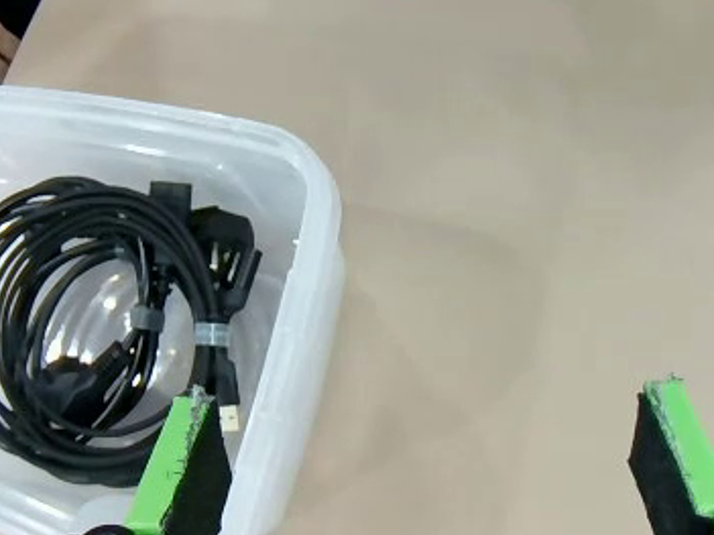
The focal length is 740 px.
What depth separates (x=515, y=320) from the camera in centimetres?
38.8

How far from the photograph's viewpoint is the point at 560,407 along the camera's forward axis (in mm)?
370

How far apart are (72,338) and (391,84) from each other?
253 mm

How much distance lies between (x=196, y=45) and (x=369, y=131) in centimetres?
14.8

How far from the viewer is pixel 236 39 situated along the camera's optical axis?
483 mm

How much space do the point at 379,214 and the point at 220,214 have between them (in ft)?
0.30

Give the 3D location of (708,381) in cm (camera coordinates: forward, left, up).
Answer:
(35.4, -18.3, -6.2)

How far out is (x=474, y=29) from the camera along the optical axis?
1.452 feet

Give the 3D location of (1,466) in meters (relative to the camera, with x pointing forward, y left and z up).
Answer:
(0.410, 0.221, -0.124)

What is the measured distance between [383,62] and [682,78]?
186 mm

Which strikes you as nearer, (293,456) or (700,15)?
(293,456)

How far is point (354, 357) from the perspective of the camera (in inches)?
15.87

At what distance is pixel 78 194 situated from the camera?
1.311 feet

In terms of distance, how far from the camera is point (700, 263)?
1.220 feet

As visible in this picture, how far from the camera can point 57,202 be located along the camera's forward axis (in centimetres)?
40.5

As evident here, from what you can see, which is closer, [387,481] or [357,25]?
[387,481]

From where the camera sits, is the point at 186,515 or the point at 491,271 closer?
the point at 186,515
